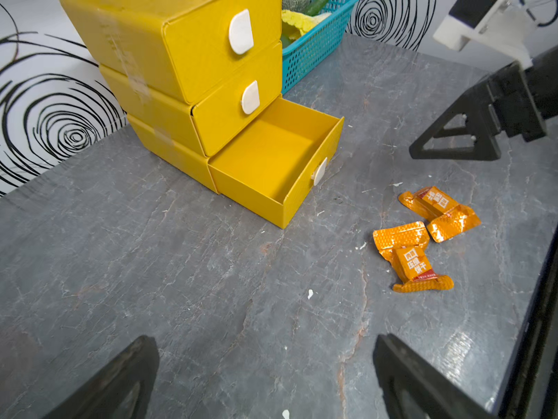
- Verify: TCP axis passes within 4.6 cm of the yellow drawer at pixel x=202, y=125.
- no
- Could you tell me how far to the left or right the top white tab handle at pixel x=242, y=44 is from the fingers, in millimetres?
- left: 25 mm
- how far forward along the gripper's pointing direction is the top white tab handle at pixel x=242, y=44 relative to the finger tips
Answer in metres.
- 0.263 m
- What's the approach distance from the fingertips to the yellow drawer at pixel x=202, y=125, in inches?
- 9.5 in
